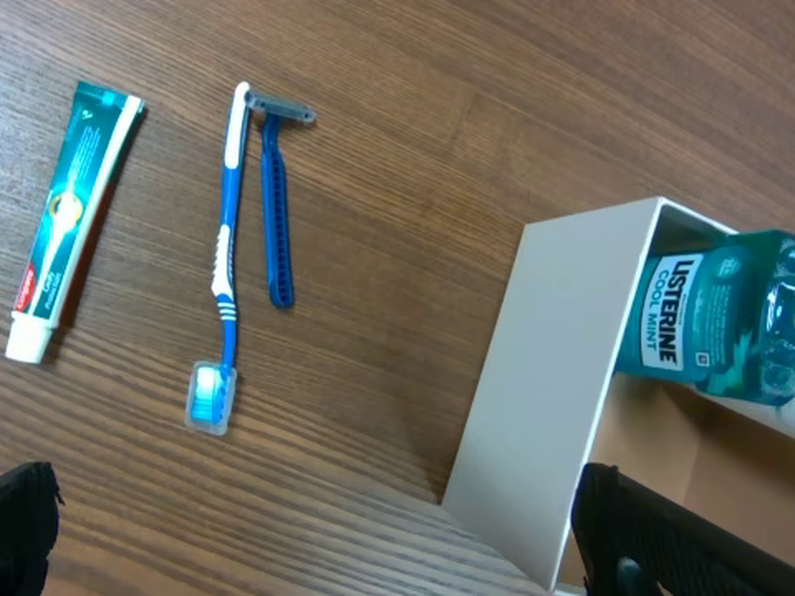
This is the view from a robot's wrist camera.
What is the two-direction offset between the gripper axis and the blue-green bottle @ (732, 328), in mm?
Right 175 mm, then down 37 mm

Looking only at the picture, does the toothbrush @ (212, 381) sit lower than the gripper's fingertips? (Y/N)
N

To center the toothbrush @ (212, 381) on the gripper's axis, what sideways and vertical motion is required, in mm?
Left 55 mm, then down 90 mm

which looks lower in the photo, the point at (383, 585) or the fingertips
The point at (383, 585)

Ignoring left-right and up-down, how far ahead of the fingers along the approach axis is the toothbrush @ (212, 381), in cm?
16.3 cm

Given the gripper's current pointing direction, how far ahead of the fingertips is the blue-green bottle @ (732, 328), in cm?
12.6 cm

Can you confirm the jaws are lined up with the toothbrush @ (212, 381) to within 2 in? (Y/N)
N

